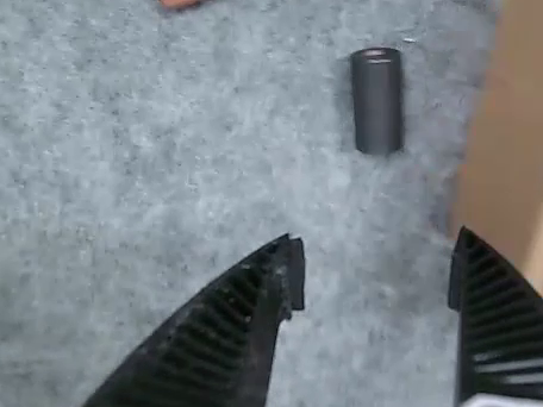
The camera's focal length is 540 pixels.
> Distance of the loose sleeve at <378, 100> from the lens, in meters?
0.19 m
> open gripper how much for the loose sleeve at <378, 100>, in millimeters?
18 mm
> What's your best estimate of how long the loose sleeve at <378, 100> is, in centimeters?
4 cm
